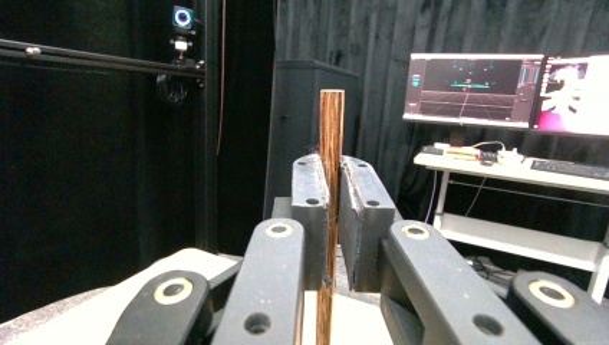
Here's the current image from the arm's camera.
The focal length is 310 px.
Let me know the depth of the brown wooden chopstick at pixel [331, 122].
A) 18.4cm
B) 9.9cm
B
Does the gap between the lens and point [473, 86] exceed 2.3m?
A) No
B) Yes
A
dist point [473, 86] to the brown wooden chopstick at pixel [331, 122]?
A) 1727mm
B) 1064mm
A
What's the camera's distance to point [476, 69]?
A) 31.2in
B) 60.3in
B
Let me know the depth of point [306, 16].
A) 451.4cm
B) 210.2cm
B
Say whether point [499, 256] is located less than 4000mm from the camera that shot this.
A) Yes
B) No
A
